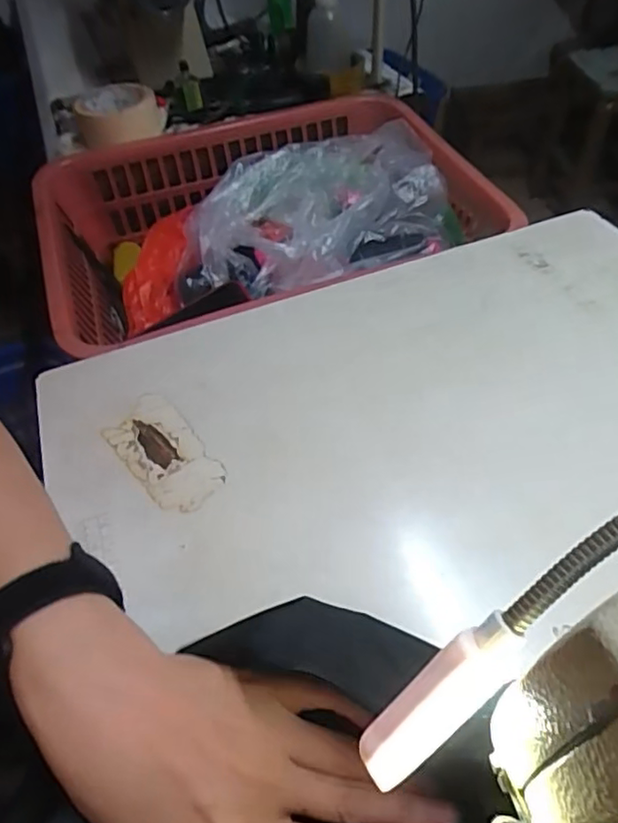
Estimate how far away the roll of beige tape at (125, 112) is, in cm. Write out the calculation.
Edges: (77, 128), (165, 109)
Actual span ≈ 12.2 cm
Apparent span = √((165 − 77)² + (128 − 109)²) = 90 px
Focal length ≈ 600 px
Distance from the camera = focal length × actual span / apparent span = 600 × 12.2 / 90 = 81.3 cm
